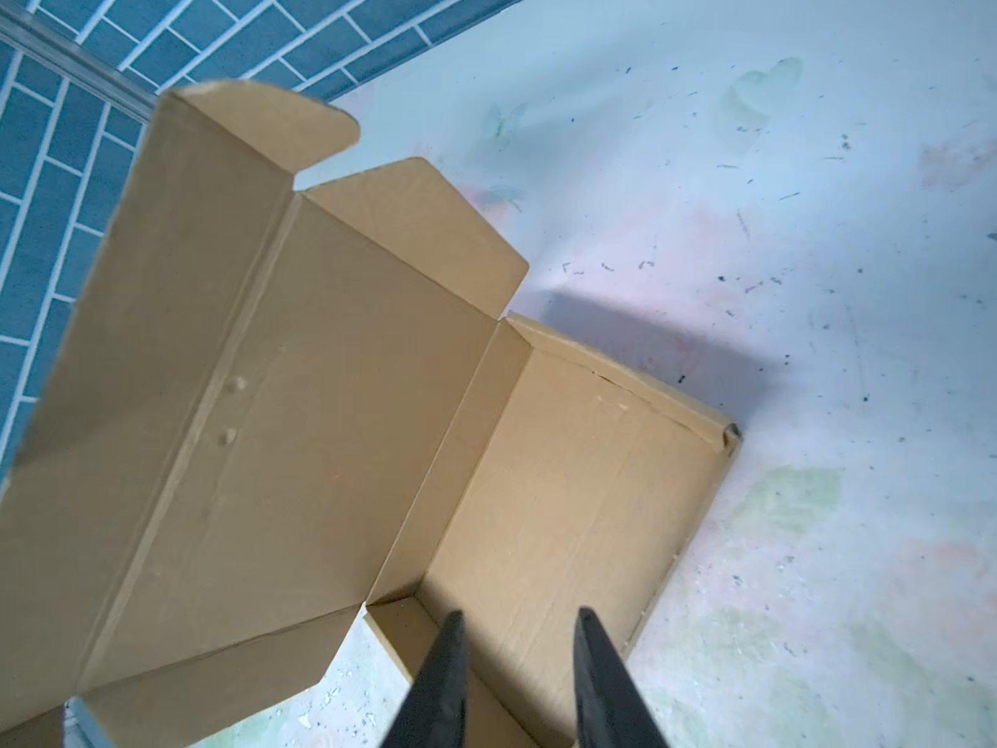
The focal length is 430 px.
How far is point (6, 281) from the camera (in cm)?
51.6
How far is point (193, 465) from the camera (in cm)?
15.5
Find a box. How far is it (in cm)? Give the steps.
Position in the image: (303, 444)
Edges: (42, 397), (636, 634)
Size in pixels = √((636 - 42)² + (634 - 397)²) = 640 px
Physical size ≈ 25.6 cm
Distance from the camera = focal length × physical size / size in pixels = 430 × 25.6 / 640 = 17.2 cm
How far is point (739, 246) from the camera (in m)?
0.241
